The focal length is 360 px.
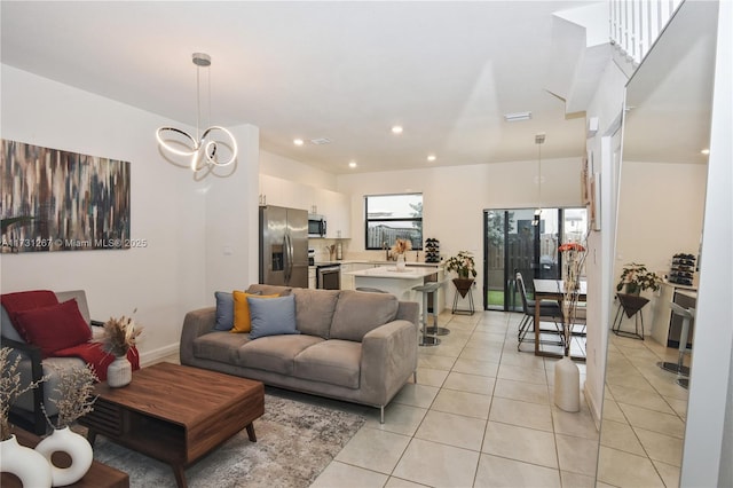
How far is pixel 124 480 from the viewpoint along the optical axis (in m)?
1.54

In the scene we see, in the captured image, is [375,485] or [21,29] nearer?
[375,485]

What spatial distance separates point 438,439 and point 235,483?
1309 millimetres

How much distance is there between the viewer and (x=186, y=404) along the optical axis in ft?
6.96

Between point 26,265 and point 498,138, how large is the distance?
5399 mm

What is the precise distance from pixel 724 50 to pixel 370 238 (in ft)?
22.3

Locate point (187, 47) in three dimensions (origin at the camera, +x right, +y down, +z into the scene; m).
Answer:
(-1.34, -1.46, 2.70)

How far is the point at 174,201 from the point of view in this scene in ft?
14.5

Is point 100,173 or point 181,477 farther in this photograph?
point 100,173

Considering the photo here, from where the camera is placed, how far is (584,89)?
2922 millimetres

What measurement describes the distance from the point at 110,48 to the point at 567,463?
14.0ft

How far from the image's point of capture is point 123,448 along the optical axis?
7.84ft

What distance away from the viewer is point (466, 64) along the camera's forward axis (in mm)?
2943

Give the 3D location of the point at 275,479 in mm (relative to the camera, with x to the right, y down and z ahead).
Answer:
(-520, 1343, 2068)

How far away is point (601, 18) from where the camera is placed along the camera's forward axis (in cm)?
221

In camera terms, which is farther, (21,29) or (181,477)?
(21,29)

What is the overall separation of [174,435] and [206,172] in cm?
331

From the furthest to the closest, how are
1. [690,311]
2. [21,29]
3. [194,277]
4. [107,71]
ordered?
[194,277]
[107,71]
[21,29]
[690,311]

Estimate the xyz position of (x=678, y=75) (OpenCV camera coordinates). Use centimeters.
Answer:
(109, -59, 126)

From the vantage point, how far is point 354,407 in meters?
2.98

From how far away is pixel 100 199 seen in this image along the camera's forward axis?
3.61m

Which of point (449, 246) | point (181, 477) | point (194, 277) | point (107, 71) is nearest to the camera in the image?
point (181, 477)

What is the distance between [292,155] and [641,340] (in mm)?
5517
